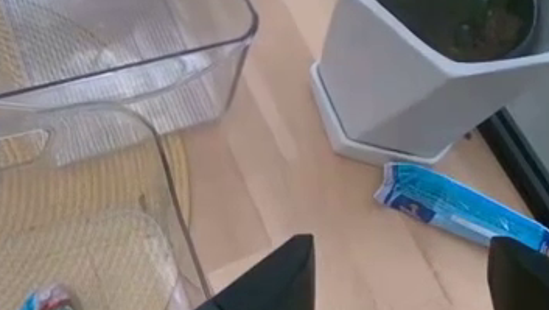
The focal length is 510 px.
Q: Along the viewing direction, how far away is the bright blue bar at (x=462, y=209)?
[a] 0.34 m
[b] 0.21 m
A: [a] 0.34 m
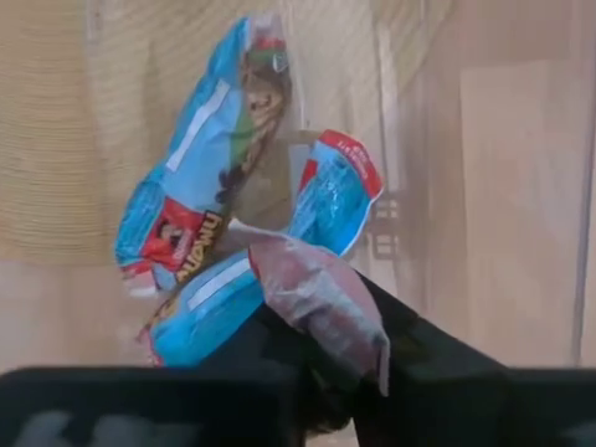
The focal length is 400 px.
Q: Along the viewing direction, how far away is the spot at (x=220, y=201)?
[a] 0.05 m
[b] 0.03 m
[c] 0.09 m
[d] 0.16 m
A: [d] 0.16 m
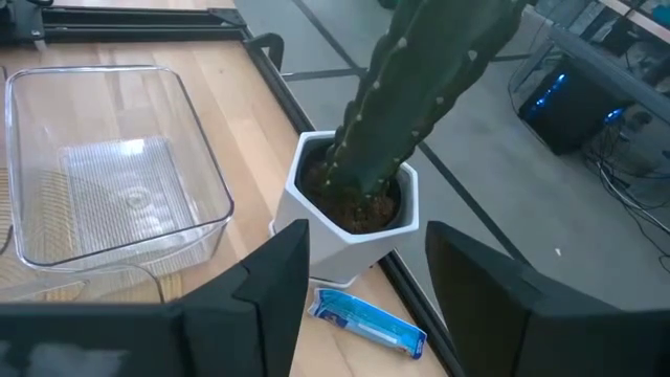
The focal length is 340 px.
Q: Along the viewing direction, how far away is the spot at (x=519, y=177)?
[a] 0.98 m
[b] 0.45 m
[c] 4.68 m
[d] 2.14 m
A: [d] 2.14 m
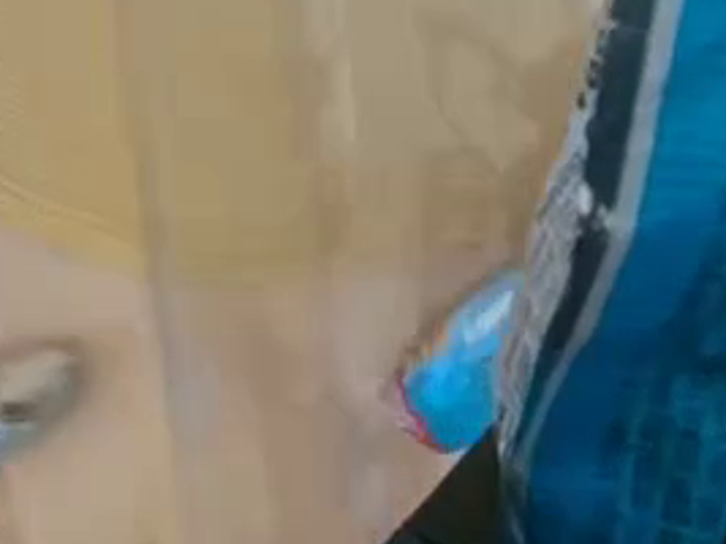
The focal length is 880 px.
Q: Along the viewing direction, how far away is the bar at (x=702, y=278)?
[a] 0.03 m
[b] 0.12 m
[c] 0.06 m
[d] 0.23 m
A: [c] 0.06 m
